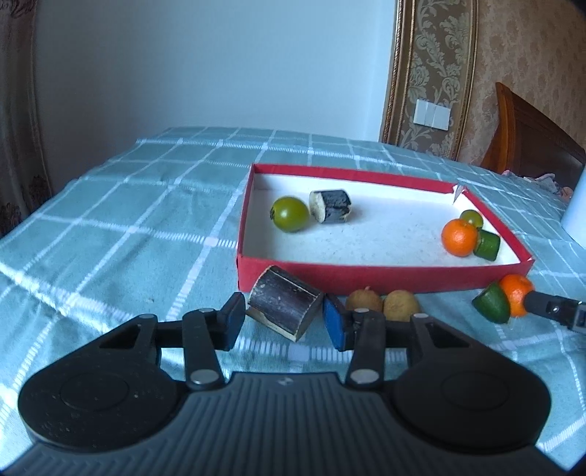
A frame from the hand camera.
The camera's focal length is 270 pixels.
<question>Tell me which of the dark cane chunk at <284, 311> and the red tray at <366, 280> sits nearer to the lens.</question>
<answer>the dark cane chunk</answer>
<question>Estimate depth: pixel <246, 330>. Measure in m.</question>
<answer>about 0.167 m</answer>
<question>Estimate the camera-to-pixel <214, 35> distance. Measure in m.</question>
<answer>about 0.632 m</answer>
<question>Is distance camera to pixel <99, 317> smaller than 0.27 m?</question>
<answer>yep</answer>
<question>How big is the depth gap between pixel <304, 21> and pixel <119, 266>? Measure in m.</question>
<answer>about 0.445 m</answer>
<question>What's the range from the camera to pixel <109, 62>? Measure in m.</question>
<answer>about 0.592 m</answer>
